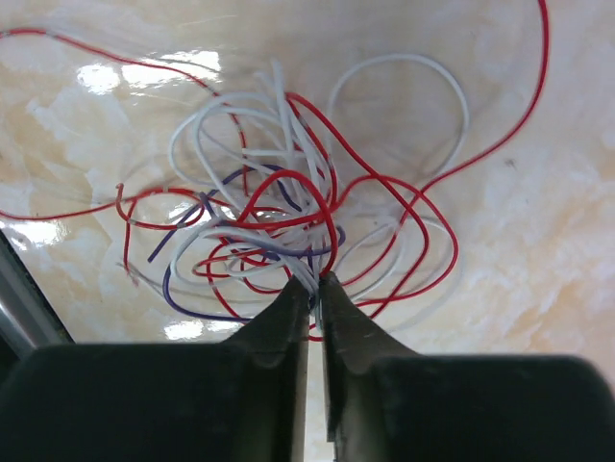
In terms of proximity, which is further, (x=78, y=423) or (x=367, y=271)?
(x=367, y=271)

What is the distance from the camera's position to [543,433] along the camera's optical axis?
0.03 m

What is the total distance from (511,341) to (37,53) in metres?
0.27

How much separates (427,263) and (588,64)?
0.10 m

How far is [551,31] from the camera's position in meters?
0.13

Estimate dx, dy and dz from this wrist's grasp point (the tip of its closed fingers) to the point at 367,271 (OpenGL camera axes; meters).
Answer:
(0.026, -0.001, -0.037)

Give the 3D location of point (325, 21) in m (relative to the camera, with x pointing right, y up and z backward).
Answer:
(0.004, 0.070, -0.124)

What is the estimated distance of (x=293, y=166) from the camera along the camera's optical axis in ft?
0.49

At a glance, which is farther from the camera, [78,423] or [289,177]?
[289,177]

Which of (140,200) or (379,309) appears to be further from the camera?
(379,309)

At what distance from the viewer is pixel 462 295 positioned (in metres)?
0.20

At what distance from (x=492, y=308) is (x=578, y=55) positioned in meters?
0.13

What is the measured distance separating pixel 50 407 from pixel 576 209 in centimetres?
20.7

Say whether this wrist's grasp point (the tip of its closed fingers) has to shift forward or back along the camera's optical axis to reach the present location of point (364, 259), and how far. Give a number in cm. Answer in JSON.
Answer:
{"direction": "forward", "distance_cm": 3.2}

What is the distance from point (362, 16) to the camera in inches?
4.88

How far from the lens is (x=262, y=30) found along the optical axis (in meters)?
0.12

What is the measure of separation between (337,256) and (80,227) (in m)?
0.11

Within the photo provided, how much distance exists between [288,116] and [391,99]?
0.04 meters

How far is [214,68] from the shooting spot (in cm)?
12.9

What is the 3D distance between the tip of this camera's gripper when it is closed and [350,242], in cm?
3.4

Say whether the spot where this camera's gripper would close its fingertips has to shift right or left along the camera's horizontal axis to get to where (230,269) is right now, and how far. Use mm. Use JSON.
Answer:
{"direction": "left", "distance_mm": 40}

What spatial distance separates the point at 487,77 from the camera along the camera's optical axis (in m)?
0.14

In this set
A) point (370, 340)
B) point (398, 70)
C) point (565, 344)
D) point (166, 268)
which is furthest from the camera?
point (565, 344)

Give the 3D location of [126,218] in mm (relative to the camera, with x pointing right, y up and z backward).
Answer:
(-79, 6, -159)

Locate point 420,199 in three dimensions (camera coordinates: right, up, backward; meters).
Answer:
(0.047, 0.014, -0.165)

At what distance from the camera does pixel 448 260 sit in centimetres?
18.6

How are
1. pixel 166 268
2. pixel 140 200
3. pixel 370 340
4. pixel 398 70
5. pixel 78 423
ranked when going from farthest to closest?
pixel 166 268 → pixel 140 200 → pixel 398 70 → pixel 370 340 → pixel 78 423
